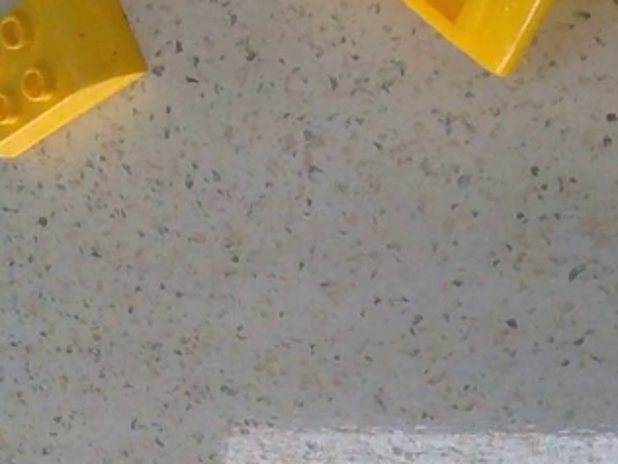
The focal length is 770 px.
How far away does the curved yellow brick at pixel (51,57) sit from the point where this was shot?
a: 39.3 centimeters
b: 22.9 centimeters
b
How far away does the spot at (609,345) sit from the point where this was shot?
a: 19.6 centimeters
b: 38.1 centimeters
c: 10.1 centimeters
d: 5.2 centimeters
a
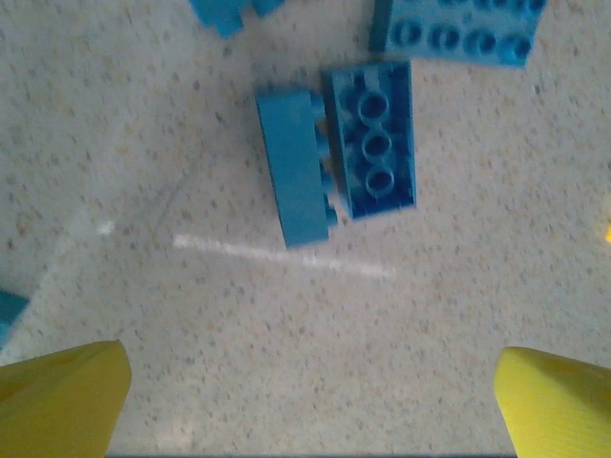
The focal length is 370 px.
How far away does the table at pixel (191,315) sit from the point where this was shot?
a: 20.4 centimeters
b: 11.7 centimeters
c: 6.7 centimeters
a
How far away does the spot at (198,349) sit from the point where this was shot?
a: 21.6 centimeters
b: 34.2 centimeters
a
